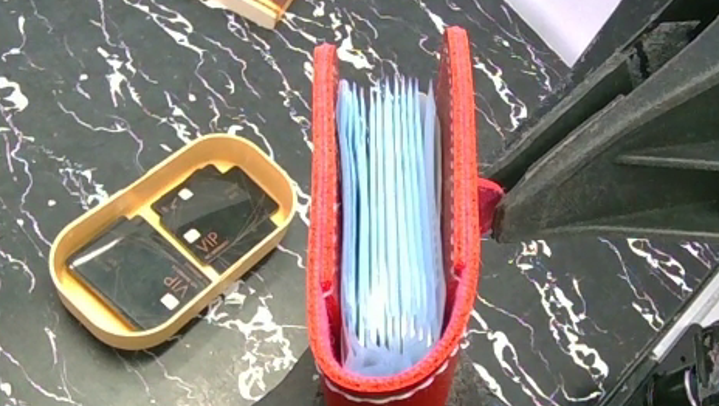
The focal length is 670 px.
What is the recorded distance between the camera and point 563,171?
16.6cm

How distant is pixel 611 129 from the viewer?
164 mm

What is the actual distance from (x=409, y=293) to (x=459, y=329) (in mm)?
10

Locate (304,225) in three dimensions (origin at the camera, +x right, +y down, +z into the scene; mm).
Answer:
(-46, 20, 588)

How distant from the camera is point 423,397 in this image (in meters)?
0.086

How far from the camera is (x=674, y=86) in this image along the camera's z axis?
15.9cm

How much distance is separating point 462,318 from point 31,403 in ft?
1.500

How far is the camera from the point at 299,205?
0.598 meters

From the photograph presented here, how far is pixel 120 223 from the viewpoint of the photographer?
0.521 m

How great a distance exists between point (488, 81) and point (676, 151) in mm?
589

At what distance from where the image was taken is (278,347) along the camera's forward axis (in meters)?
0.526

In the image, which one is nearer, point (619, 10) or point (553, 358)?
point (619, 10)

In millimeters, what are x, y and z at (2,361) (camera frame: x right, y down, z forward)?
(-245, 110, 467)

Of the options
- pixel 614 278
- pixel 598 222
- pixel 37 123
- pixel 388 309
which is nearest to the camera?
pixel 388 309

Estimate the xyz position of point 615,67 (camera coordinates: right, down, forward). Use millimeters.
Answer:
(68, -36, 176)

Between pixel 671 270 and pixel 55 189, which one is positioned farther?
pixel 671 270

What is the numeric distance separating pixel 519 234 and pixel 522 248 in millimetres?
487

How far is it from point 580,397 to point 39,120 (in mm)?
518

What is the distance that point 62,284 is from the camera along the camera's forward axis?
493 millimetres

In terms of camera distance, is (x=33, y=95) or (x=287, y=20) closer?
(x=33, y=95)

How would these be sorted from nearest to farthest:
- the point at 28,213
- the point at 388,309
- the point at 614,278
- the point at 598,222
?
the point at 388,309 → the point at 598,222 → the point at 28,213 → the point at 614,278

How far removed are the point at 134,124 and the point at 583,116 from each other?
19.04 inches

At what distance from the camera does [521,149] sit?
0.180 meters
